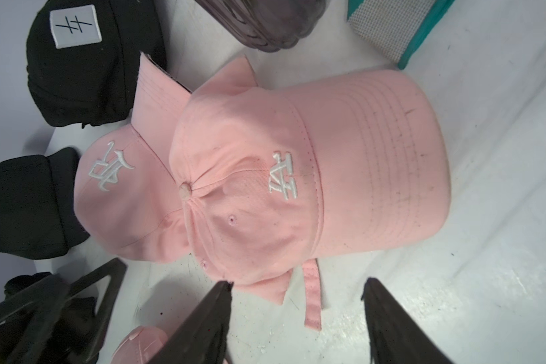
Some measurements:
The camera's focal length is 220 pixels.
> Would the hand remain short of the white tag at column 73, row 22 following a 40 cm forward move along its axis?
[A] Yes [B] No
B
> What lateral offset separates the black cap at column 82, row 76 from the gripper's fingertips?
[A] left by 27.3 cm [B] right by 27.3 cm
A
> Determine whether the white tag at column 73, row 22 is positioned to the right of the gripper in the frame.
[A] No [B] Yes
A
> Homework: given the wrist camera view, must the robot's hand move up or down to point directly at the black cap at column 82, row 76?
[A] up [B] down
A
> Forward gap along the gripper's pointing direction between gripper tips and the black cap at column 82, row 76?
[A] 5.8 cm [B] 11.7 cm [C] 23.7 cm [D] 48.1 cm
C
